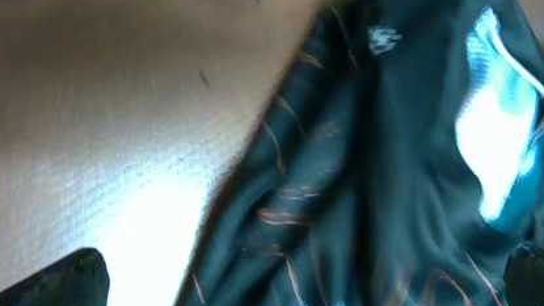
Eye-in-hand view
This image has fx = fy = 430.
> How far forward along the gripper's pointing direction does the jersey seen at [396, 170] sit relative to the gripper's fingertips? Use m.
0.055 metres.
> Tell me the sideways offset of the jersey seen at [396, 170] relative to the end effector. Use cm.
3.2 centimetres right.
